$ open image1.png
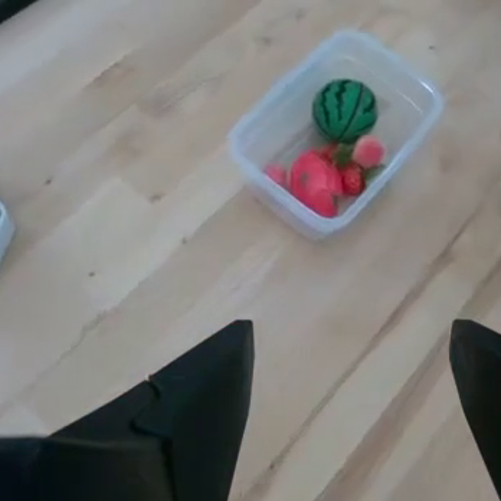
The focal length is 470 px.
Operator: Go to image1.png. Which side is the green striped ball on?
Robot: right
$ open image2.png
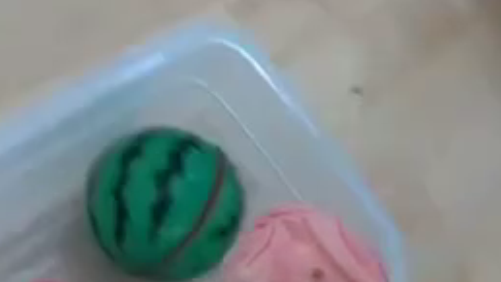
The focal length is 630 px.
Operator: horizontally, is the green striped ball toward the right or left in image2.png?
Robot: left
